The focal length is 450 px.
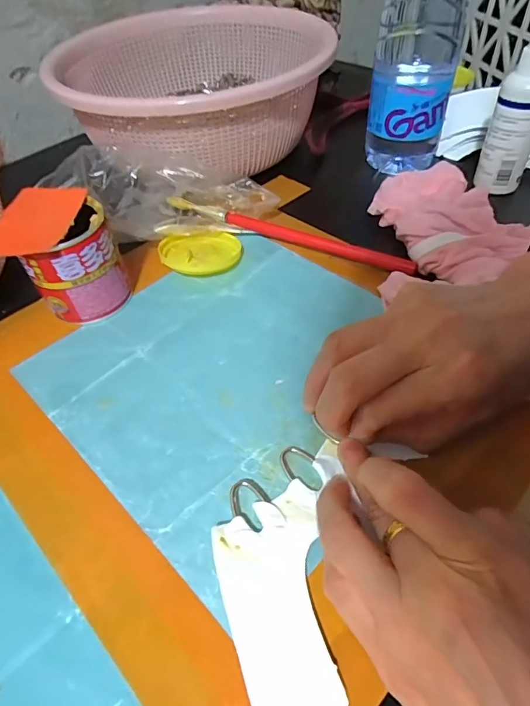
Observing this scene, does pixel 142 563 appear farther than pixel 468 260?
No

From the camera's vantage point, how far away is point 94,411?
0.927ft

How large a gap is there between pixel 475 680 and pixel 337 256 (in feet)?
0.94

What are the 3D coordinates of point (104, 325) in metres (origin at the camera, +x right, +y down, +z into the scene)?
(-0.120, -0.020, 0.334)

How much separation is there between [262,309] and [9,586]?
22.4cm

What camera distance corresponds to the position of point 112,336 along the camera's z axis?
32.6 centimetres

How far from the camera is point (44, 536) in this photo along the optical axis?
9.10 inches

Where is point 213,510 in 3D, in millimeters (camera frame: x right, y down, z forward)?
(-27, 84, 236)

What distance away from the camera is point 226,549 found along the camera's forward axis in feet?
0.70

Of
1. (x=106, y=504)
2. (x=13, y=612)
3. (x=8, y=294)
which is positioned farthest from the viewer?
(x=8, y=294)

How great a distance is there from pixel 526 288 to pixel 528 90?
0.22m

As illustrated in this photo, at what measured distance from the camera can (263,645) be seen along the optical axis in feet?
0.61

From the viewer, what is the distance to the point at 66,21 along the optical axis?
49.8 cm

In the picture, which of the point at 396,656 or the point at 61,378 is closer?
the point at 396,656

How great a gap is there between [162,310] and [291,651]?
0.24 meters

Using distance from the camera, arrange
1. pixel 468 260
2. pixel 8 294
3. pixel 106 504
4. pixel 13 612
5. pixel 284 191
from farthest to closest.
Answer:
1. pixel 284 191
2. pixel 8 294
3. pixel 468 260
4. pixel 106 504
5. pixel 13 612

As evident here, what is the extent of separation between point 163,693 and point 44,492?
121 millimetres

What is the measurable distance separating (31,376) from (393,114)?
0.37m

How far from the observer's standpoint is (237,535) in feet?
0.72

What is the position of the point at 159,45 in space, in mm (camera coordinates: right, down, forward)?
(-128, -371, 538)

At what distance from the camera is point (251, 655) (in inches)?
7.24

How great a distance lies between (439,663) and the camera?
162 mm

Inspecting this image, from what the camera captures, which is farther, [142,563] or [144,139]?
[144,139]
